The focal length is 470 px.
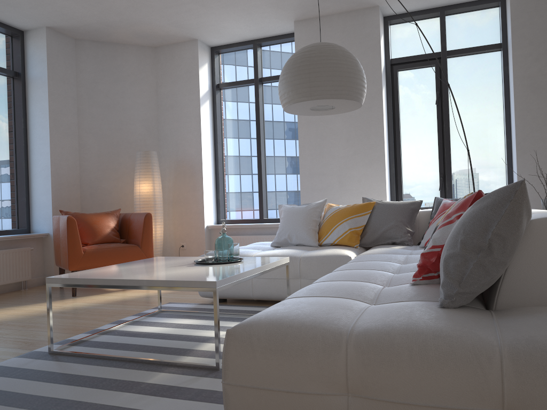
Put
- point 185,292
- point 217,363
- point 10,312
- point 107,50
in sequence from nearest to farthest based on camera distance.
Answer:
point 217,363 → point 10,312 → point 185,292 → point 107,50

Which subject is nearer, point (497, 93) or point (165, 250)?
point (497, 93)

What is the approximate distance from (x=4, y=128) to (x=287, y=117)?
337 centimetres

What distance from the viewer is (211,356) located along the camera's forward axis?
2.52 metres

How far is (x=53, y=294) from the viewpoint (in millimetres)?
4806

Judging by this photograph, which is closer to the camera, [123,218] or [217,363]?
[217,363]

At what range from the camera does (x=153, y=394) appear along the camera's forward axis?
79.7 inches

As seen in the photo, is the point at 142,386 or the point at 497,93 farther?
the point at 497,93

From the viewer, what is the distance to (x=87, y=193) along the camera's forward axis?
594 centimetres

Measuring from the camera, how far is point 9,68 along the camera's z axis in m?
5.56

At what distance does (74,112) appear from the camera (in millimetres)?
5866

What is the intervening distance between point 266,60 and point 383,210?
305 cm

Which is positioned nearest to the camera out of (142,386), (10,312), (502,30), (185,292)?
(142,386)

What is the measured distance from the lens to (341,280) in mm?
2336

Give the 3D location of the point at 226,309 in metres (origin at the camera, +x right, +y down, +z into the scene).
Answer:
(-0.36, 0.82, 3.69)

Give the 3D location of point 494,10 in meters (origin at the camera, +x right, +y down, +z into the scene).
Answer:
(2.46, -2.16, 5.27)

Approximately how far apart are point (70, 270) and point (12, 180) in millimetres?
1712

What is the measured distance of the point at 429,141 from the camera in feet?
18.2

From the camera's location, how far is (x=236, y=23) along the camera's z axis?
5.61 metres

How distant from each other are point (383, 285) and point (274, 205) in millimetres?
4021

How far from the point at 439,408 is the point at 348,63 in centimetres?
224

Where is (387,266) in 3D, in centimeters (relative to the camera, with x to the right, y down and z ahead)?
(66, 36, 275)

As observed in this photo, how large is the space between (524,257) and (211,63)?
17.9 ft
